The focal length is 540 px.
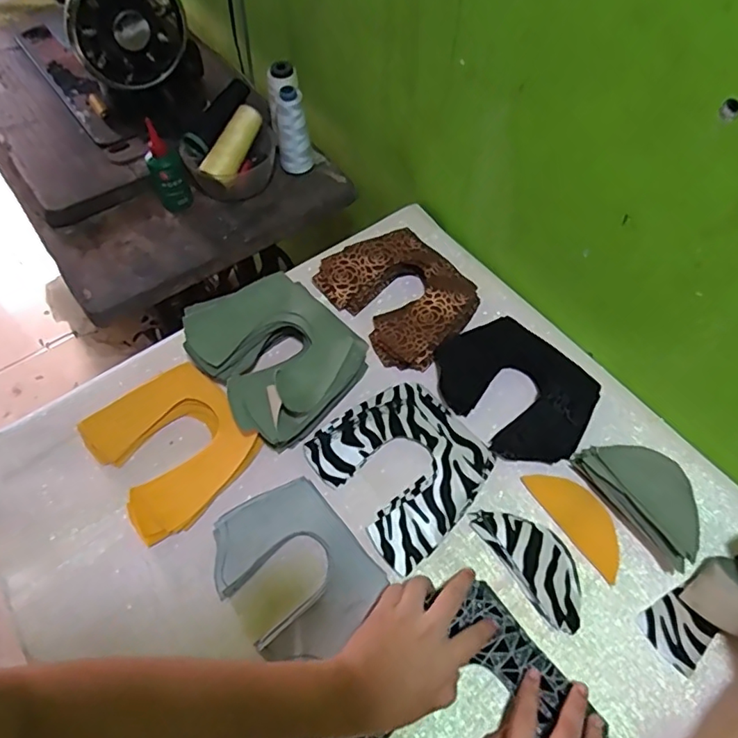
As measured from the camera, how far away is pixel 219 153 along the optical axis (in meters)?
0.698

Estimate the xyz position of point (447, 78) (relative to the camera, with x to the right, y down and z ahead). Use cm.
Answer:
(8.3, -30.4, 57.0)

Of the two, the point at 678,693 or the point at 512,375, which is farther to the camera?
the point at 512,375

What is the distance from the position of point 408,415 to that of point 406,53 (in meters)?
0.403

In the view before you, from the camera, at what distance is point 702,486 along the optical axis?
1.723 ft

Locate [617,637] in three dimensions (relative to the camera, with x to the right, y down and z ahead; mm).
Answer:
(210, 227, 460)

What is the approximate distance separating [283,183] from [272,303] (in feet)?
0.927

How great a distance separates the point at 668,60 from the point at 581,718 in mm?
480

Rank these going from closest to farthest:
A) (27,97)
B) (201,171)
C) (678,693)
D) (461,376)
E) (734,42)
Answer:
1. (734,42)
2. (678,693)
3. (461,376)
4. (201,171)
5. (27,97)

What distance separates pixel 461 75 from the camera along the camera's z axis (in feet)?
1.808

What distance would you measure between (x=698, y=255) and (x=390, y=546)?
357mm

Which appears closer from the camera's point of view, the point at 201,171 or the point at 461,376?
the point at 461,376

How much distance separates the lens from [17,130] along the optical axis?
2.570ft

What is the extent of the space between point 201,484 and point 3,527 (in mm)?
189

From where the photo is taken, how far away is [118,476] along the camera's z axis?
0.538 m

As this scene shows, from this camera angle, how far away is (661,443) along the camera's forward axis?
550 mm

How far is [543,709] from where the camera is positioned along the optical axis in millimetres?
421

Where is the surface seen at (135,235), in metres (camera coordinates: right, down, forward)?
(-0.307, -0.175, 0.716)

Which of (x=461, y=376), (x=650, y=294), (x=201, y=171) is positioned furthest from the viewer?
(x=201, y=171)

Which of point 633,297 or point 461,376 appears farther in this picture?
point 461,376

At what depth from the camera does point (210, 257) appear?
0.695 metres

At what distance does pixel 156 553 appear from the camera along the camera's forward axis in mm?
498

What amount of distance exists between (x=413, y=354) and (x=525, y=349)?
118 millimetres
